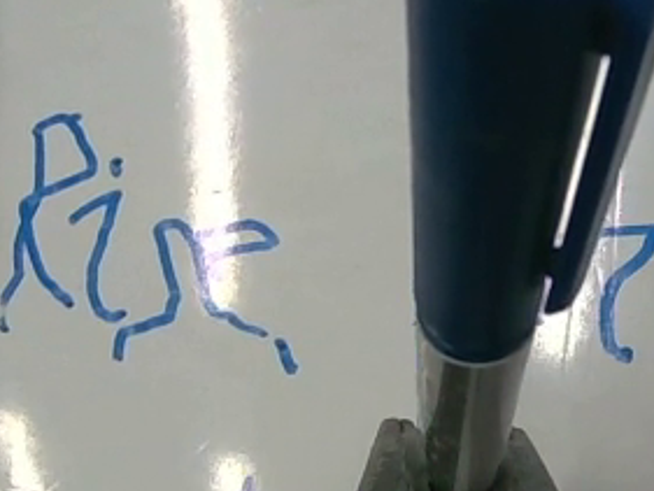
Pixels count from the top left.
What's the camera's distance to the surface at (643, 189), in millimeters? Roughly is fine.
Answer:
Looks like 180 millimetres.
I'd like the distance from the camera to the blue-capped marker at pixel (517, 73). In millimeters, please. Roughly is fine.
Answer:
Its depth is about 48 millimetres.
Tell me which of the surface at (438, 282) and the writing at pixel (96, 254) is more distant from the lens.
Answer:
The writing at pixel (96, 254) is the farther one.
